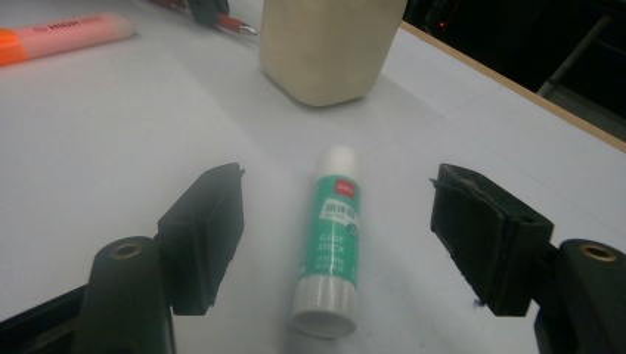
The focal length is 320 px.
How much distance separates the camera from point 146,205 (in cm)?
15.5

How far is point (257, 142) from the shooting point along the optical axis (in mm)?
207

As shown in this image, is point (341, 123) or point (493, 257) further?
point (341, 123)

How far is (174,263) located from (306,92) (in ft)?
0.604

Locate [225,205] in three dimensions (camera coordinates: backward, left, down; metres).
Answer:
(-0.081, 0.022, 0.007)

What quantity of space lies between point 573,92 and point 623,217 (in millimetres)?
1428

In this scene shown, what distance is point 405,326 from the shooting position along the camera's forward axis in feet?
0.463

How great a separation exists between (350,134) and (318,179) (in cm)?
8.0

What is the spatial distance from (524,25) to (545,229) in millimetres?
1577

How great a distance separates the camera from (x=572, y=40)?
1242mm

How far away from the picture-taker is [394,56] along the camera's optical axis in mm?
364

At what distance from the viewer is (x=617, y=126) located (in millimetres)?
1290

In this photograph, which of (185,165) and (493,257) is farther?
(185,165)

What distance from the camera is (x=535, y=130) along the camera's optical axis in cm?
31.1

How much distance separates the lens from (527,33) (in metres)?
1.267

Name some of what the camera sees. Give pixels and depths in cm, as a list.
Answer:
- glue stick (329,248): 13.2 cm

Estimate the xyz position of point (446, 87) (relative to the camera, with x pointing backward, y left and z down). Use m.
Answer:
(-0.335, -0.140, -0.093)
